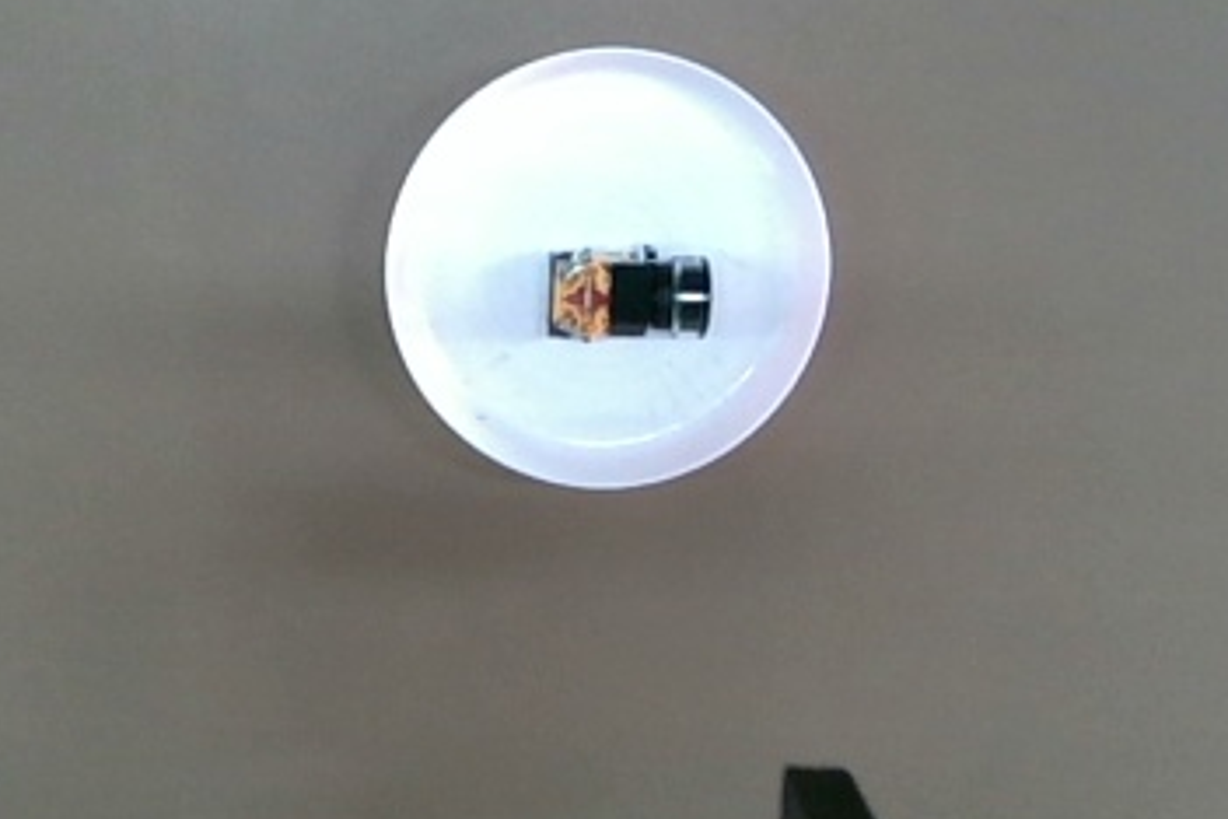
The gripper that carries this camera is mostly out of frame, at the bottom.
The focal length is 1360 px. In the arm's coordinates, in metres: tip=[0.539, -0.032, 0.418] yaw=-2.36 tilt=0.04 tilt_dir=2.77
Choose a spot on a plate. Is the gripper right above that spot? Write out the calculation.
Plate: pixel (589, 145)
Going straight down, the gripper lands at: (432, 298)
Gap right in the picture ≈ 0.067 m
Gap up in the picture ≈ 0.063 m
Picture right, in the arm's axes = (cos(yaw), sin(yaw)) = (cos(-2.36), sin(-2.36)) = (-0.710, -0.704)
Picture up, in the arm's axes = (-sin(yaw), cos(yaw)) = (0.704, -0.710)
Move = gap right * picture right + gap up * picture up = 0.067 * (-0.710, -0.704) + 0.063 * (0.704, -0.710) = (-0.003, -0.092) m
Goal = tip + move = (0.539, -0.032) + (-0.003, -0.092) = (0.536, -0.124) m
Length of the move = sqrt((-0.003)^2 + (-0.092)^2) = 0.092 m
Lined up (within 0.02 m)? 0.092 >= 0.02, so no
